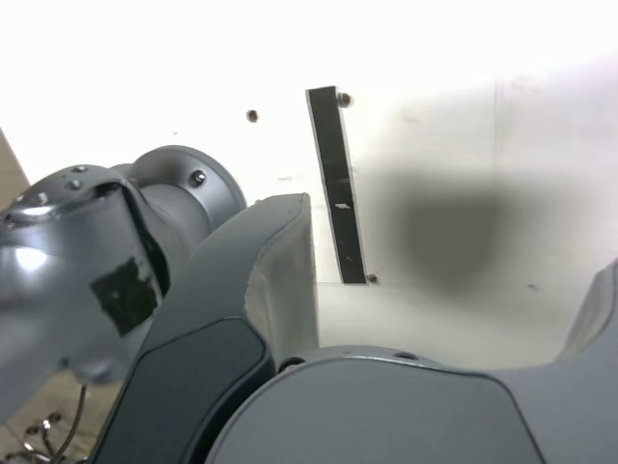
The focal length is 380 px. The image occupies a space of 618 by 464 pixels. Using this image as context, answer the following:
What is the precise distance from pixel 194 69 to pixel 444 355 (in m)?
0.290

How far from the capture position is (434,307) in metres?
0.292

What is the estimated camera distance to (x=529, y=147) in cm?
22.0

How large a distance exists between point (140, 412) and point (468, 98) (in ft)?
0.736

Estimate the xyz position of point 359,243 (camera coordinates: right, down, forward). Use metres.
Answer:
(0.040, 0.008, 0.282)

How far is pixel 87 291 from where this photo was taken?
0.186m

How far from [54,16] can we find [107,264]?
194 millimetres

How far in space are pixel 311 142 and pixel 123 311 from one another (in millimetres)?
154

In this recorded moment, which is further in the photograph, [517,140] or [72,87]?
[72,87]

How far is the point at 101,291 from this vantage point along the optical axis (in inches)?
7.54

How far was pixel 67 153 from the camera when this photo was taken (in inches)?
12.43

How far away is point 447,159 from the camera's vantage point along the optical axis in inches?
9.29

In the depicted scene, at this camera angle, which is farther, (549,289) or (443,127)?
(549,289)

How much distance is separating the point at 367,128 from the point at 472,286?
13.9cm

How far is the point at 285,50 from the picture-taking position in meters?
0.231

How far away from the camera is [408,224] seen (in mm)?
264

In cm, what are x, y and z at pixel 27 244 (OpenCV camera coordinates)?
(-12.7, 0.5, 17.1)

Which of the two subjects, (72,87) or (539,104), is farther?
(72,87)

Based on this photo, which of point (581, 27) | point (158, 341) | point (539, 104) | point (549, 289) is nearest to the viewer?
point (158, 341)

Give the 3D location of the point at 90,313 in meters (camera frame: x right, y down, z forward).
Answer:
(-0.109, 0.041, 0.189)

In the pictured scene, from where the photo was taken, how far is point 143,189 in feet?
0.878

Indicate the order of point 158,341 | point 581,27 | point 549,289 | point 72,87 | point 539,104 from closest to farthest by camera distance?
1. point 158,341
2. point 581,27
3. point 539,104
4. point 549,289
5. point 72,87

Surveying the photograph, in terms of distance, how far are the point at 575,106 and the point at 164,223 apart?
24.9cm
